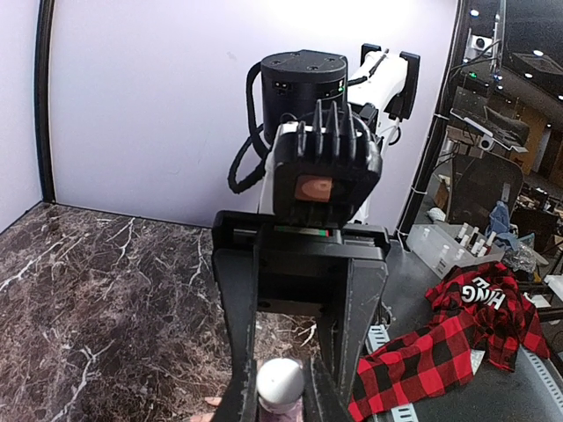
From the camera, how far is the point at (58, 287) in meters?
The point at (58, 287) appears at a camera distance of 0.424 metres.
Can you tell me whether the point at (73, 235) or the point at (427, 176) is closer to the camera?
Of the point at (73, 235) and the point at (427, 176), the shallower in depth is the point at (73, 235).
From the camera, how far is the point at (190, 331) in meters?
Along the camera's viewing axis, the point at (190, 331) is 0.423 metres out.
Please compare the point at (97, 143) and the point at (400, 311) and say which is nearer to the camera.
In the comparison between the point at (97, 143) and the point at (400, 311), the closer to the camera is the point at (400, 311).
